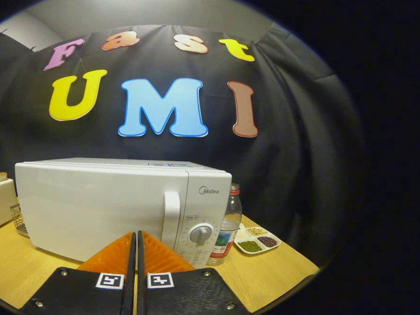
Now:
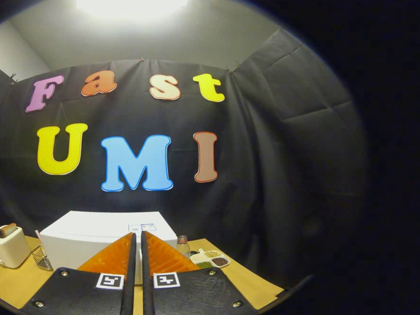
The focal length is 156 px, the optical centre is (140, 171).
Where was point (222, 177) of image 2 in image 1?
[263, 136]
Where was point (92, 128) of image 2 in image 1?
[112, 74]
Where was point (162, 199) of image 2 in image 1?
[193, 154]
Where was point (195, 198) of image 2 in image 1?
[234, 158]
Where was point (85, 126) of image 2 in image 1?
[104, 71]
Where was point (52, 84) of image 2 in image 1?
[72, 46]
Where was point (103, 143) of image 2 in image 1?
[124, 85]
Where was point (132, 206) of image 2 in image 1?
[155, 156]
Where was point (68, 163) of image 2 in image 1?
[81, 107]
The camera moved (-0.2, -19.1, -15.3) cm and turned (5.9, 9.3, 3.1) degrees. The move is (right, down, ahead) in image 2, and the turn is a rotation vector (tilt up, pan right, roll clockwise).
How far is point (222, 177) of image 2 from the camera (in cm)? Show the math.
Match in image 1: (263, 136)
Lens distortion: too large to triangulate
Depth: about 76.2 cm
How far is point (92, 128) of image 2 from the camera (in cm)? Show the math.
Match in image 1: (112, 74)
Lens distortion: too large to triangulate
Depth: about 75.3 cm
